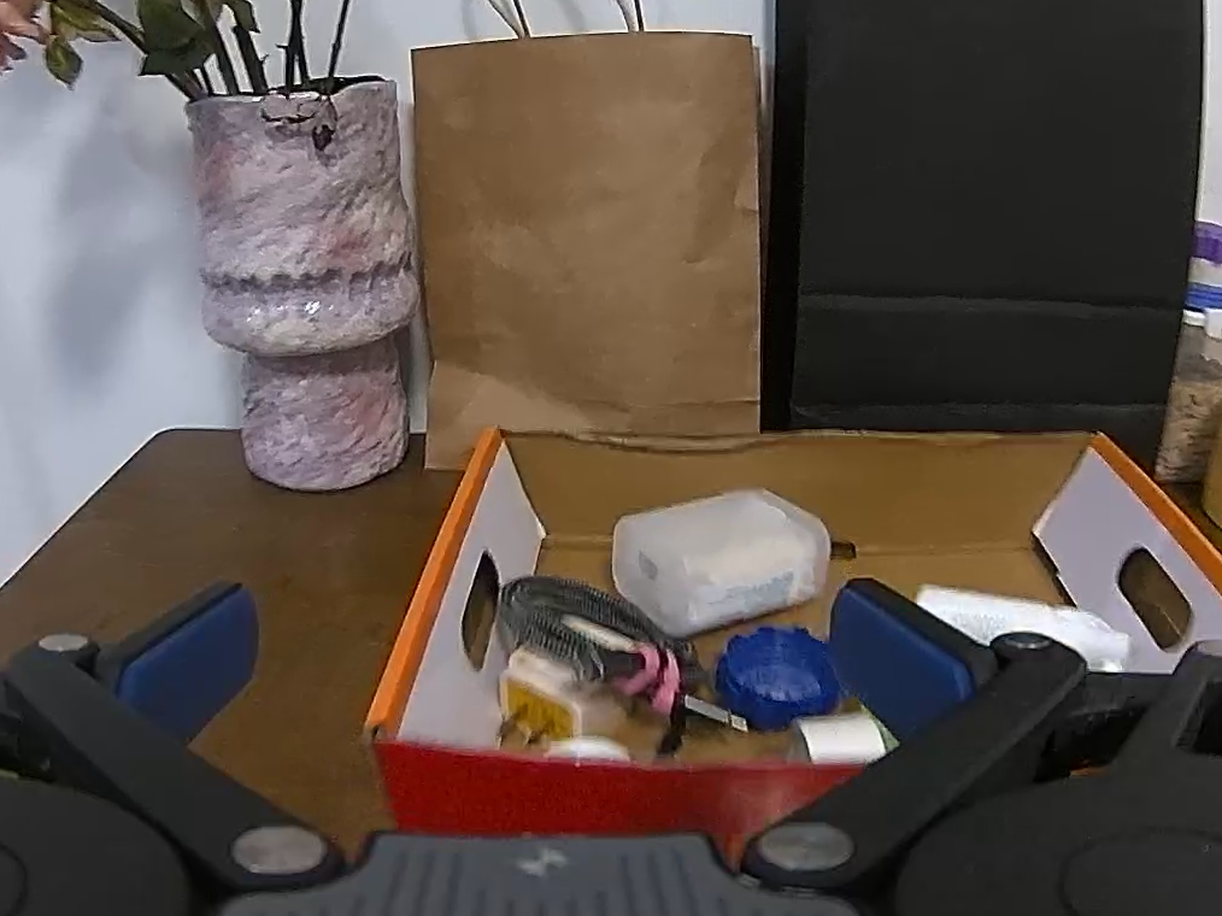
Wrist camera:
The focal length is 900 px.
**Scanning the image left to right, which of the blue lid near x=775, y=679 or the vase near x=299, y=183 would the arm reach last?**
the blue lid

**After rotating the image 180 degrees, does the blue lid appear to the left of the vase?**
yes

